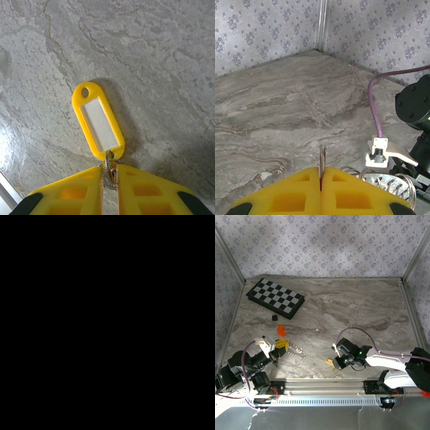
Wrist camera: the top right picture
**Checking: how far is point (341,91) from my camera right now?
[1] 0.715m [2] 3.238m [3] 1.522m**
1

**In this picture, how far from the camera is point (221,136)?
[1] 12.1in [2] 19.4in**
2

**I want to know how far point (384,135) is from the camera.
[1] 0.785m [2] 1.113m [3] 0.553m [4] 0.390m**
3

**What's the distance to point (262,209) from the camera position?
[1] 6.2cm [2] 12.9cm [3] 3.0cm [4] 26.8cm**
1

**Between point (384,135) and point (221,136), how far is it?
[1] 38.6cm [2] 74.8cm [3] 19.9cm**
1

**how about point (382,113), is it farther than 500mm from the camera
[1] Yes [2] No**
1

